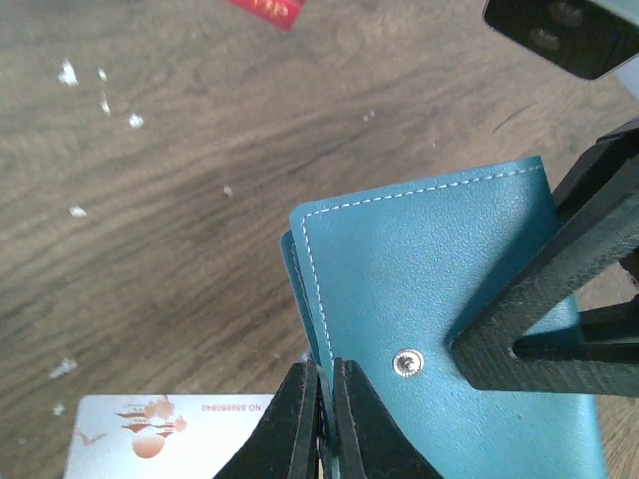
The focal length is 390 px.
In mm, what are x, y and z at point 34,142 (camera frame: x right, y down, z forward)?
(-149, -52, 199)

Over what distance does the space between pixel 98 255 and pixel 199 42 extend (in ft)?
0.523

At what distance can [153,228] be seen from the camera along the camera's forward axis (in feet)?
0.663

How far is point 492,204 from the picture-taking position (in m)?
0.104

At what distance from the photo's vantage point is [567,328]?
103 mm

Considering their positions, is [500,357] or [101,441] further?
[101,441]

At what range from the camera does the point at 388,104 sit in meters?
0.296

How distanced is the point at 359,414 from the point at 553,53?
0.118 m

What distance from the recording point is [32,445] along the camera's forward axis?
154 mm

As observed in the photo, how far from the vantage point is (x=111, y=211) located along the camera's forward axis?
0.198 meters

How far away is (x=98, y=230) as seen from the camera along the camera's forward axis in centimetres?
19.3

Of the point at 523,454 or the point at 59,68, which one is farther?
the point at 59,68

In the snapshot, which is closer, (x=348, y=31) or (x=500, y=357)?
(x=500, y=357)

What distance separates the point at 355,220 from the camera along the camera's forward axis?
4.21 inches

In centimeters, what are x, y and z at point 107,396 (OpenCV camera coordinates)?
(-9.4, 6.7, 16.7)

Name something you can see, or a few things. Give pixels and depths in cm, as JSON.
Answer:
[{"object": "card holder", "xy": [439, 289], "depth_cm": 10.7}, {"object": "white card", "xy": [170, 434], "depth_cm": 17.0}]

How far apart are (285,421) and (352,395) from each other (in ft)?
0.048

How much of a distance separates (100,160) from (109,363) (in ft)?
0.349
